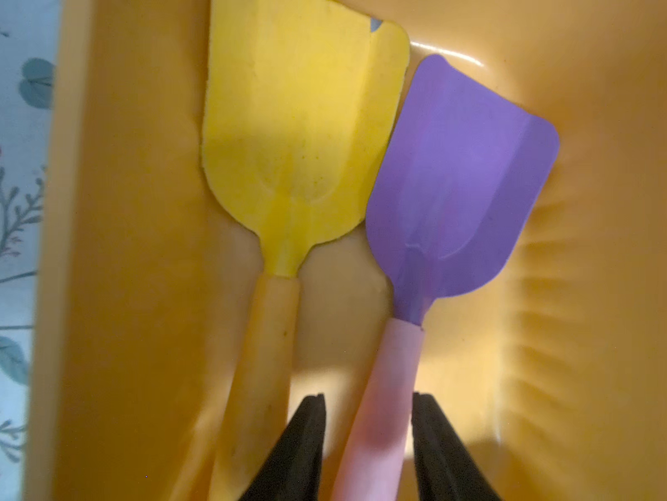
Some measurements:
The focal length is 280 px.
### Suppose the right side of the image were blacked out. Would the purple shovel at (471, 152) be hidden?
yes

### If I tell someone standing where the camera is to look left of the yellow handle at (254, 420) to find the pink handle at (369, 475), is that correct advice?
no

### Tap the yellow handle at (254, 420) on its side farthest from the pink handle at (369, 475). Does it scoot right or left as the camera sees it?
right

